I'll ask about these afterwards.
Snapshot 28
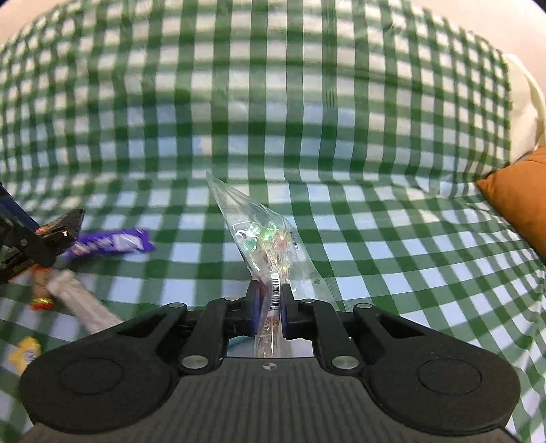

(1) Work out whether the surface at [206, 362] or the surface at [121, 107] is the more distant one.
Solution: The surface at [121, 107]
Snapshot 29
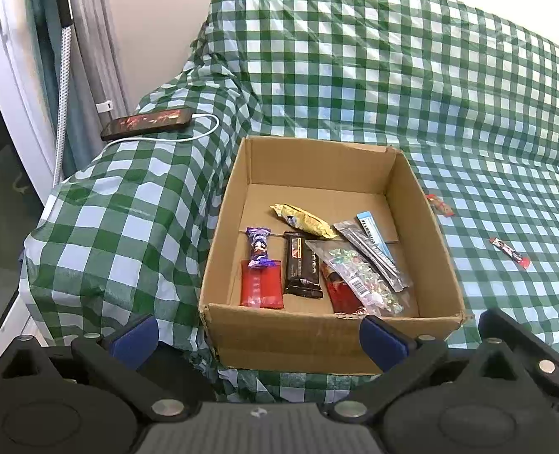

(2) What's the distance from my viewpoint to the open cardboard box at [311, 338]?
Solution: 302mm
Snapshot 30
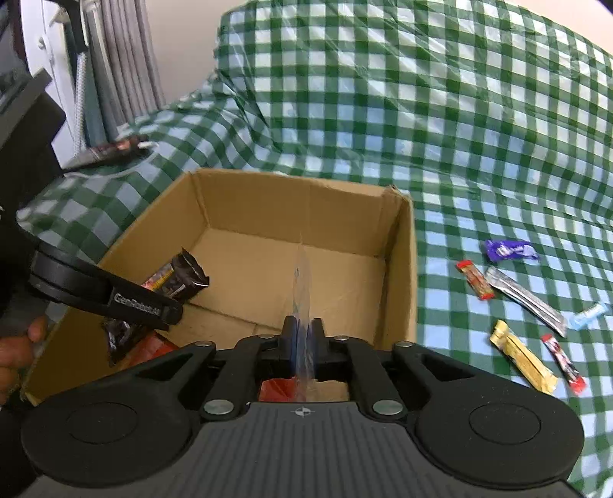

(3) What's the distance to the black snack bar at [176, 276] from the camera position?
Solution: 218mm
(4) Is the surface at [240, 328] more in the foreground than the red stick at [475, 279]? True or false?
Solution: True
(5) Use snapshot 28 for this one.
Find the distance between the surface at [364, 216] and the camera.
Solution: 361mm
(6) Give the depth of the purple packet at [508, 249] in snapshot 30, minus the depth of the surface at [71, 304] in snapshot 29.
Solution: 91mm
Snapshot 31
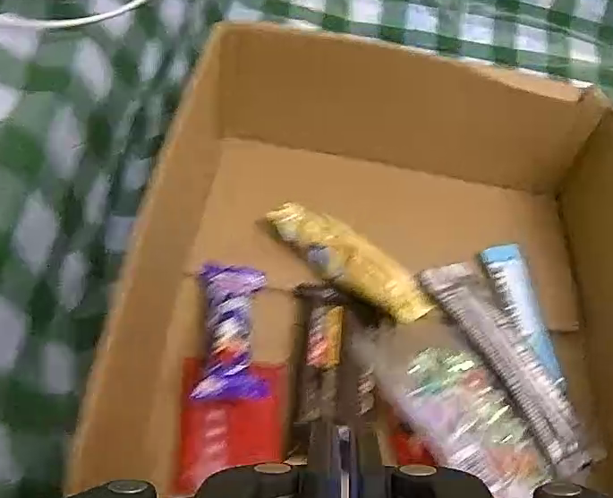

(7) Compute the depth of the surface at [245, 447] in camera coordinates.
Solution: 337mm
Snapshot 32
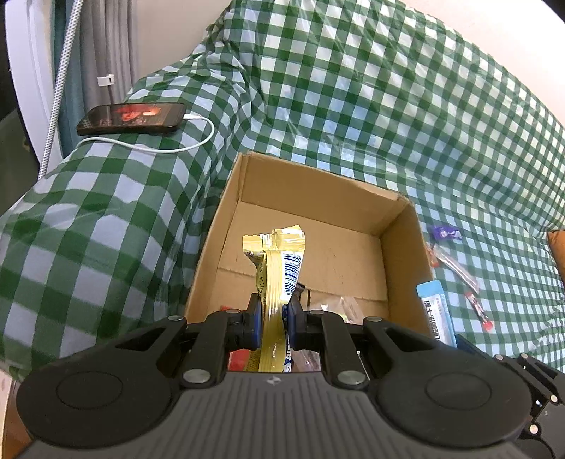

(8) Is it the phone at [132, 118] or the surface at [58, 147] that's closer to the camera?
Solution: The phone at [132, 118]
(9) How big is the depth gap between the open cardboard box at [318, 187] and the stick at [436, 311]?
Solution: 226mm
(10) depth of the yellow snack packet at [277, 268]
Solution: 147mm
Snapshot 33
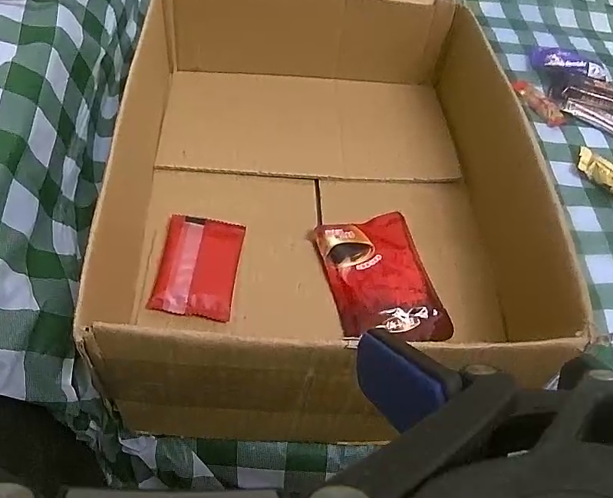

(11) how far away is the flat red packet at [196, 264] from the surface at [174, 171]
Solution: 101mm
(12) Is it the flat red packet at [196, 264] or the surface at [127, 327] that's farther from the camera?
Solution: The flat red packet at [196, 264]
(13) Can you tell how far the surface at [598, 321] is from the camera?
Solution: 436mm
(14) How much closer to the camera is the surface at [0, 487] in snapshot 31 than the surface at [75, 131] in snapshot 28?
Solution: 87mm
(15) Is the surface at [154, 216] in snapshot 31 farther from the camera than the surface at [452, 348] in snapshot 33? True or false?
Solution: True
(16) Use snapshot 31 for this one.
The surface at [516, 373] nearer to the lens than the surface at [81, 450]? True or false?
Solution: False
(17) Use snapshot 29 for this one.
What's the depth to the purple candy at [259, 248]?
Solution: 431mm
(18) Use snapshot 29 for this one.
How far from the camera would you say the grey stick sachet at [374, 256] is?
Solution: 445mm
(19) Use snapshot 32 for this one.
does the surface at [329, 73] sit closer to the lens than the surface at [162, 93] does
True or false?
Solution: False
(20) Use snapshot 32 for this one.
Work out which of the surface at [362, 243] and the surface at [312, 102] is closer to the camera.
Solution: The surface at [362, 243]
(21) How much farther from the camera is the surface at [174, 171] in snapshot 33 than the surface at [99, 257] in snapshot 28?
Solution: 197mm
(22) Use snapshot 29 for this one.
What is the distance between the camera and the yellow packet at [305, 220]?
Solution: 477mm
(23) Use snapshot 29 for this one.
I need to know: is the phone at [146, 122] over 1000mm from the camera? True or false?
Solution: False
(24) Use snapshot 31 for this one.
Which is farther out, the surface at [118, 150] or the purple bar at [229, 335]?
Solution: The surface at [118, 150]
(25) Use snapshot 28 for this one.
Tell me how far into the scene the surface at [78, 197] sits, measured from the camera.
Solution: 354mm
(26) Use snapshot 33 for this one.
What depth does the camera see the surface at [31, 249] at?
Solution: 342mm
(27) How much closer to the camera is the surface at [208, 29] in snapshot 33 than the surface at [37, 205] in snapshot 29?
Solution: 477mm
